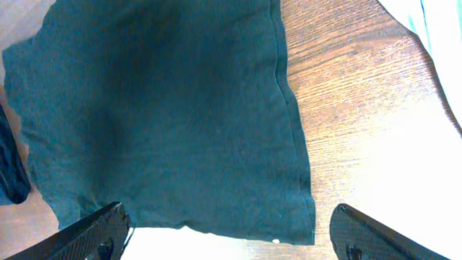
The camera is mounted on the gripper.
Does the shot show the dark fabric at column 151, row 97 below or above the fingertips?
above

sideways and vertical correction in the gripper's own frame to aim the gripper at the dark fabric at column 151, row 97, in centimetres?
left by 11.1 and down by 2.6

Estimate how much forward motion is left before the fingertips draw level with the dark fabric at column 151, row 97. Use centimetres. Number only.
24.8

